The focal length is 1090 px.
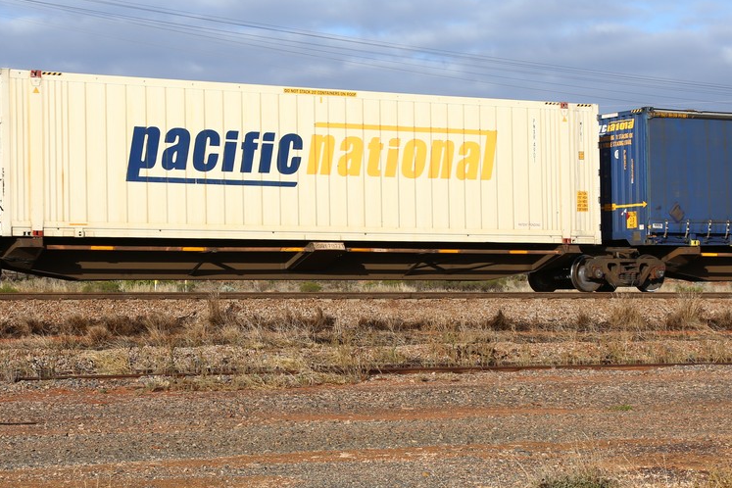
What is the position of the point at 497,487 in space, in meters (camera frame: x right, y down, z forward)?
(0.85, 1.57, 7.11)

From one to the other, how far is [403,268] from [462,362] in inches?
195

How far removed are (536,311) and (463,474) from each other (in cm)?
1449

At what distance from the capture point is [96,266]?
60.1 feet

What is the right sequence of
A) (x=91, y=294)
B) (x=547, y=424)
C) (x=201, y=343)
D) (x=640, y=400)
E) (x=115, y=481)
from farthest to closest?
1. (x=91, y=294)
2. (x=201, y=343)
3. (x=640, y=400)
4. (x=547, y=424)
5. (x=115, y=481)

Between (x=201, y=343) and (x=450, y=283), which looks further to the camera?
(x=450, y=283)

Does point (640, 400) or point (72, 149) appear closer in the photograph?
point (640, 400)

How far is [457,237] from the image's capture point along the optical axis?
20301 millimetres

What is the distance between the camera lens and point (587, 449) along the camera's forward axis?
29.5 ft

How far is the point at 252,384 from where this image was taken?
42.3 ft

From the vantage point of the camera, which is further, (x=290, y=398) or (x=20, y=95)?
(x=20, y=95)

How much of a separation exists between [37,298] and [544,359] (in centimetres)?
828

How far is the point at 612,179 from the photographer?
75.2 feet

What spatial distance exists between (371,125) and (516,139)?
304 cm

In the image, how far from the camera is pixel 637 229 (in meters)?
22.2

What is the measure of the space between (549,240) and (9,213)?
33.0ft

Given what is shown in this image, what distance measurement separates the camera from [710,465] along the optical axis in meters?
8.25

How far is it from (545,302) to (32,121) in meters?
11.2

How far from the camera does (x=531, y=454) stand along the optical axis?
28.8 feet

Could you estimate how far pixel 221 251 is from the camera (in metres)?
18.7

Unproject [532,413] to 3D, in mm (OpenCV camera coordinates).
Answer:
(1714, 1744, 11366)

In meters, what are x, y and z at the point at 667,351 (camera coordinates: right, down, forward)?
(4.79, 1.71, 17.66)

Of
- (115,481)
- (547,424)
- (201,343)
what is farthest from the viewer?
(201,343)
